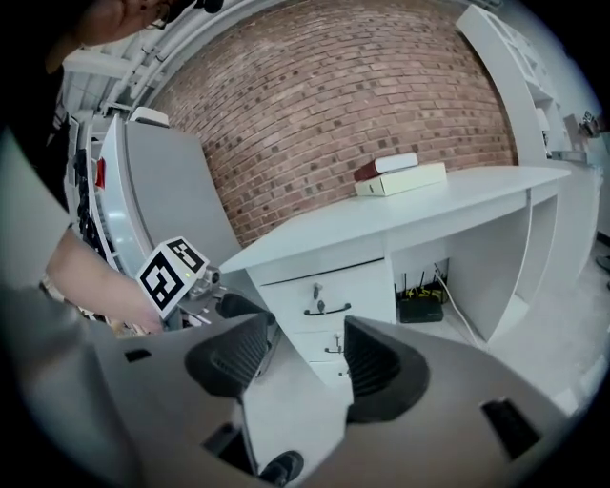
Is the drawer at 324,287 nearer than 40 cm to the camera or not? Yes
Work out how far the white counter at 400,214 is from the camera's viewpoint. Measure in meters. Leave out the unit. 0.192
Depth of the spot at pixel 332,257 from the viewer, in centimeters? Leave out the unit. 27.4
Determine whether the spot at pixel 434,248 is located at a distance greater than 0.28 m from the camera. Yes
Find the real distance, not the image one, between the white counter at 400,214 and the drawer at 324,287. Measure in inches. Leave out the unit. 8.0
